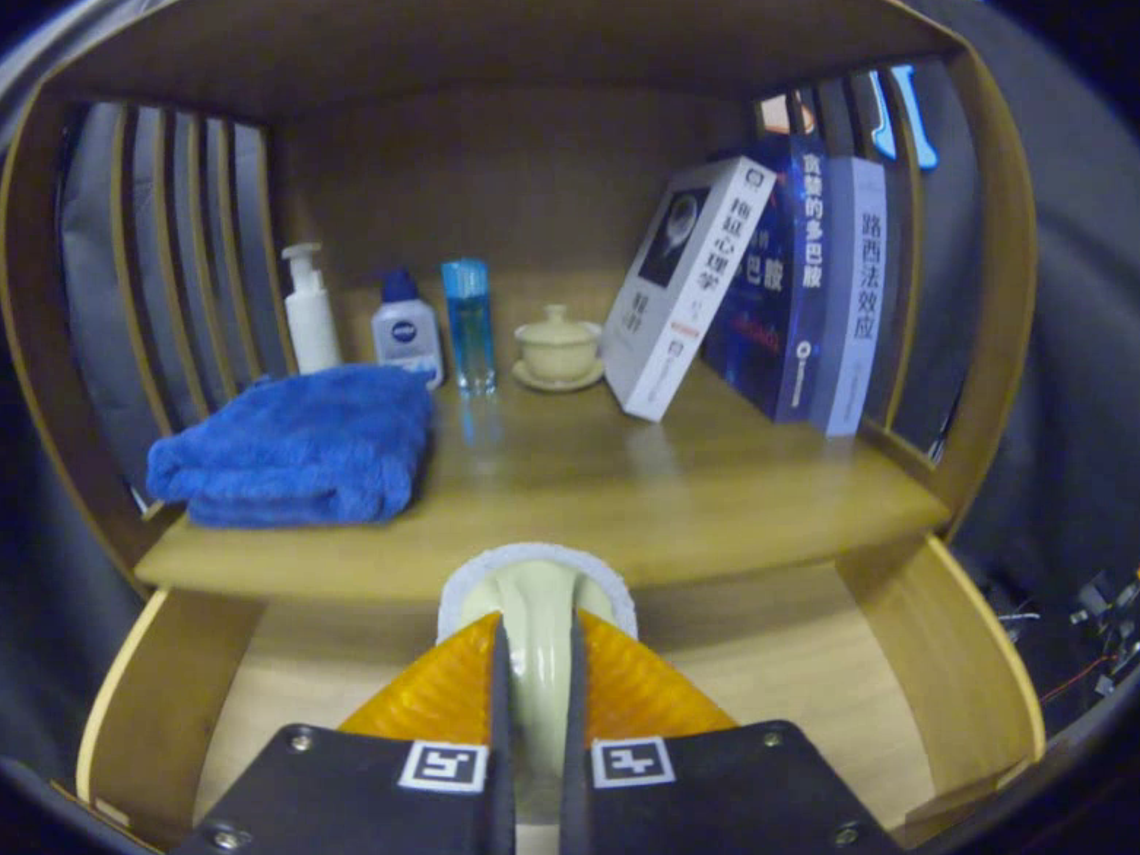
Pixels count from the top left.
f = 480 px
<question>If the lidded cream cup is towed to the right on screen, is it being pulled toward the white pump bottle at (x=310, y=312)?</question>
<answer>No</answer>
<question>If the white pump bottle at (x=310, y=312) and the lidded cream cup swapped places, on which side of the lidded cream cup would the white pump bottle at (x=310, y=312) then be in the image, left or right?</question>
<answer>Right</answer>
